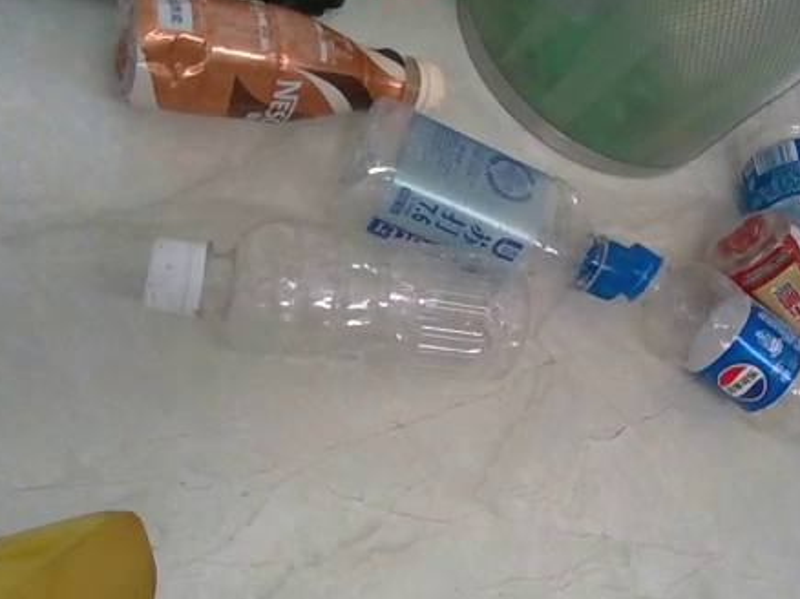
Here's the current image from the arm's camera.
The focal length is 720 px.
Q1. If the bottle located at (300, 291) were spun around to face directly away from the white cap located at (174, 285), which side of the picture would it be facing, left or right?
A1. Right.

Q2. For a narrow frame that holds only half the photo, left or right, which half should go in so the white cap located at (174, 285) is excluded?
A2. Right.

